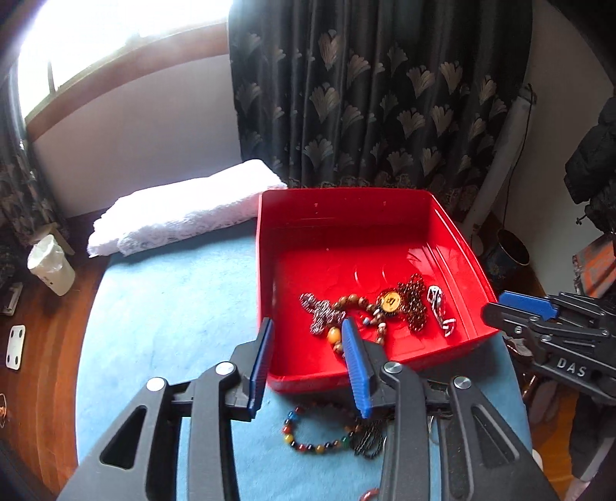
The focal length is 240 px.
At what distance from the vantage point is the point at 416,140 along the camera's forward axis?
83.7cm

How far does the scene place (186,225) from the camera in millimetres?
298

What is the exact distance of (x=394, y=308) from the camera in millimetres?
256

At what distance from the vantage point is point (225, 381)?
0.069 metres

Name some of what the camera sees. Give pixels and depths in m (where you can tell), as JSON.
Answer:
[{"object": "multi-coloured bead bracelet", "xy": [308, 448]}, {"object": "brown wooden bead bracelet", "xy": [354, 301]}, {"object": "red tray", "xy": [385, 216], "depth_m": 0.342}, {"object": "white bin", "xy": [50, 262]}, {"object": "dark patterned curtain", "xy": [385, 96], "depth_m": 0.663}, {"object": "gold medallion", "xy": [391, 301], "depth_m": 0.261}]

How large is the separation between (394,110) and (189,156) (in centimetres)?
86.8

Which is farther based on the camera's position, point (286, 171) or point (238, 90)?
point (286, 171)

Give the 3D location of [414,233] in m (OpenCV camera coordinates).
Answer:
(0.168, -0.046, 0.347)

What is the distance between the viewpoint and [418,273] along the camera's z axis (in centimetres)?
29.9

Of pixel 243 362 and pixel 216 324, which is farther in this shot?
pixel 216 324

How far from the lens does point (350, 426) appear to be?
0.177 meters

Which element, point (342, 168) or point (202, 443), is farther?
point (342, 168)

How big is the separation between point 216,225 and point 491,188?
1126mm

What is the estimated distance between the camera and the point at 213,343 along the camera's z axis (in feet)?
0.739

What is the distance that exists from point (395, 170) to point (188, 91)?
965mm

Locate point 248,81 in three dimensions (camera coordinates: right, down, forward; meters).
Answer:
(-0.209, -0.633, 0.629)

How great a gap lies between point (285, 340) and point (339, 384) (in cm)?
7.7

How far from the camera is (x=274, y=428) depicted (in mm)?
176
